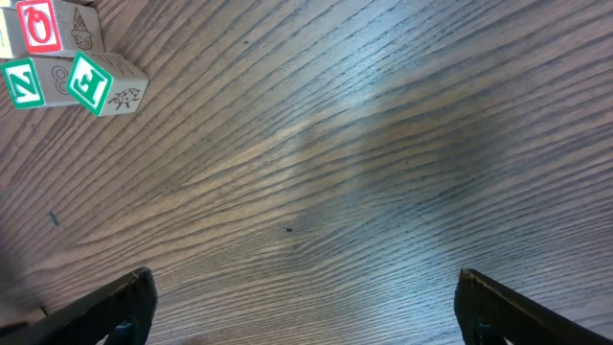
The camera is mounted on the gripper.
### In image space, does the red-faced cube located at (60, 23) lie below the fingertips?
no

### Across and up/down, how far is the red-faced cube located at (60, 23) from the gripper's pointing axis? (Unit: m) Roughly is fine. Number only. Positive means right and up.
[-0.15, 0.08]

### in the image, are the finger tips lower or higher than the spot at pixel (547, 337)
higher

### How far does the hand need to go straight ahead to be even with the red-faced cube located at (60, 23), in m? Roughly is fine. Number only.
0.14

